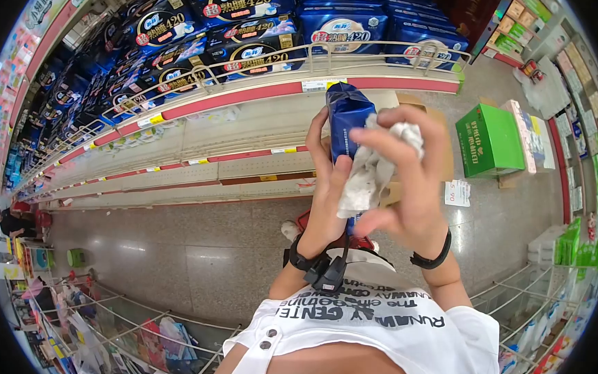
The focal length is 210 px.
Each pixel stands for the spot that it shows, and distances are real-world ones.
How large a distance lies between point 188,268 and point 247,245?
0.523 metres

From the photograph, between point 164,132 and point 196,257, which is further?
point 196,257

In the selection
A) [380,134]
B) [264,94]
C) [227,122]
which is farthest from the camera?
[227,122]

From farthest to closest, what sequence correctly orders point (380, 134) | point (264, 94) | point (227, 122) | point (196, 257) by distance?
point (196, 257)
point (227, 122)
point (264, 94)
point (380, 134)

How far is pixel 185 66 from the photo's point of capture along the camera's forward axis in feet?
0.864

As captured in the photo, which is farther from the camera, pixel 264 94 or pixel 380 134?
pixel 264 94

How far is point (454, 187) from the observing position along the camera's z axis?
1.318 metres

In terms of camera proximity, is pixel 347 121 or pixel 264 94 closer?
pixel 347 121

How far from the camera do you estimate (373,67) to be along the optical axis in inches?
12.47

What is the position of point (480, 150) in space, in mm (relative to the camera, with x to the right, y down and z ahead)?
(1340, -250, 1104)

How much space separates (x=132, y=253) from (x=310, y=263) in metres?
1.903

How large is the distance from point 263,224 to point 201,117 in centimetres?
91.5

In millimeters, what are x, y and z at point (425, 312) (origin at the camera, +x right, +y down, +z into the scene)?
(169, 169, 208)

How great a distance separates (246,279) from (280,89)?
1.392 meters

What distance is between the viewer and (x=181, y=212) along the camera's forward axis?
4.599 ft

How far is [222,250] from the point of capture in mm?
1403

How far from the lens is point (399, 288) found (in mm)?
278

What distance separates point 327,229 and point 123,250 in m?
2.061

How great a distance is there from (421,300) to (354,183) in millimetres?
225

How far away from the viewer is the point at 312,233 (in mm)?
235

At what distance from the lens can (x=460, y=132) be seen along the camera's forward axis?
1.296 metres

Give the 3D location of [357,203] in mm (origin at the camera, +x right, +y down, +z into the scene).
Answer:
(44, 13, 155)

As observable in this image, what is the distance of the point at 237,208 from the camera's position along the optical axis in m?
1.441
